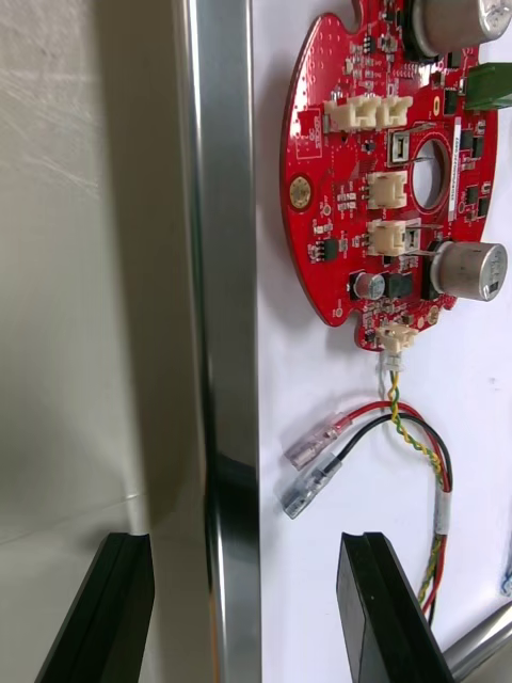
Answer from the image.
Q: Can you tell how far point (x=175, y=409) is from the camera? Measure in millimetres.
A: Roughly 106 millimetres.
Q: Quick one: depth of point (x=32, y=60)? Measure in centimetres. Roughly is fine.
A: Roughly 7 centimetres.
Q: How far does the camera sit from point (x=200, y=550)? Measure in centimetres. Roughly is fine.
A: Roughly 12 centimetres.
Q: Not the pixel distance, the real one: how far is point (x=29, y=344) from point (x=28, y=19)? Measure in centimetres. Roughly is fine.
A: Roughly 6 centimetres.
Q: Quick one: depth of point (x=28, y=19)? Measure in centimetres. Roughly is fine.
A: Roughly 7 centimetres.
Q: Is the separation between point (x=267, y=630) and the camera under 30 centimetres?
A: Yes.
